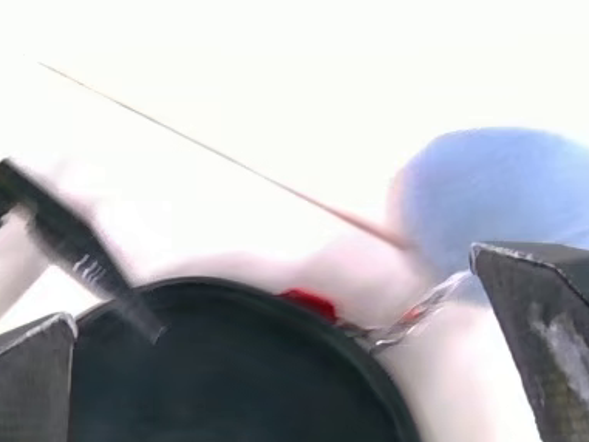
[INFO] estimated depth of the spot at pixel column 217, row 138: 12.7 in
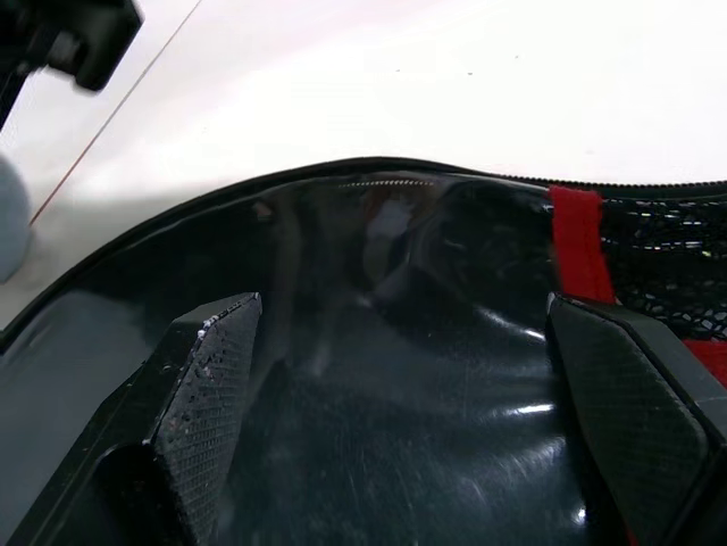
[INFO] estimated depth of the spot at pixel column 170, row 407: 2.4 in
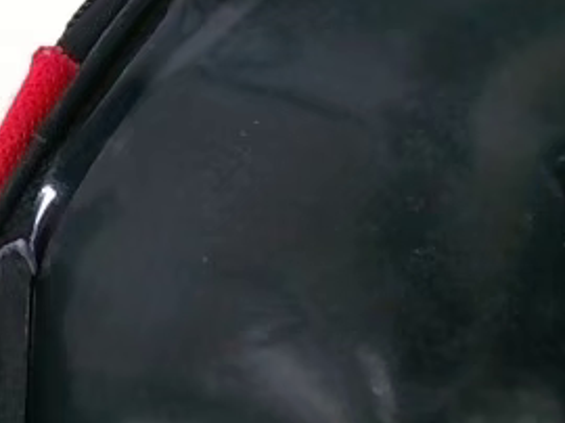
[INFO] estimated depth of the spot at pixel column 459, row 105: 4.2 in
